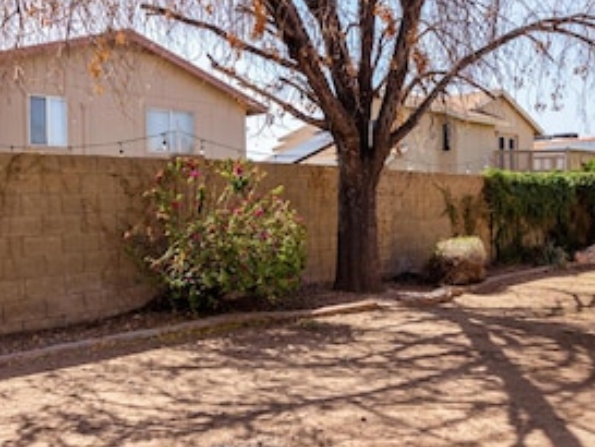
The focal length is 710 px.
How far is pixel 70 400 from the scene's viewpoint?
17.0ft

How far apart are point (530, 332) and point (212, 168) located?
4158 mm

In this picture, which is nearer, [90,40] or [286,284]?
[90,40]

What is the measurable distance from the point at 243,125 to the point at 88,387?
480 inches

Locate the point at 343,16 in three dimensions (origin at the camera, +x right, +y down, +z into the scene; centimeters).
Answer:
(53, -238, 792)

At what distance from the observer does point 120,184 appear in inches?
314

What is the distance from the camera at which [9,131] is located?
521 inches

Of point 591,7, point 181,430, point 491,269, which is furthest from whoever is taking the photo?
point 491,269

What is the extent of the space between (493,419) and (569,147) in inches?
1326

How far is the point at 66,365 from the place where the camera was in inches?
246

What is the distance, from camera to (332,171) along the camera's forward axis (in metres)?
10.7

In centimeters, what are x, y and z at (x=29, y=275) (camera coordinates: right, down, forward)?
(-262, 49, 722)

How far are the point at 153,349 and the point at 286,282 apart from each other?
2.04m

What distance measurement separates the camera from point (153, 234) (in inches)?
317

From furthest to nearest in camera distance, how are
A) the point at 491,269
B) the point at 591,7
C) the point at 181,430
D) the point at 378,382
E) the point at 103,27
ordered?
the point at 491,269 → the point at 591,7 → the point at 103,27 → the point at 378,382 → the point at 181,430

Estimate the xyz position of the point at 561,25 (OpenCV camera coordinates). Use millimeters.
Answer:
(3438, -2583, 8826)

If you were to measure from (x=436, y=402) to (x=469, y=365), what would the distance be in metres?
1.25

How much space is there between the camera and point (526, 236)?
15272 millimetres

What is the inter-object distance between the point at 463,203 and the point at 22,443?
1067cm

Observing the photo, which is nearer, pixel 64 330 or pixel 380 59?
pixel 64 330

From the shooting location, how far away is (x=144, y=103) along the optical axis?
14836 mm

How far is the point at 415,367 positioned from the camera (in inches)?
242

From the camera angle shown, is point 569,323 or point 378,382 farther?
point 569,323
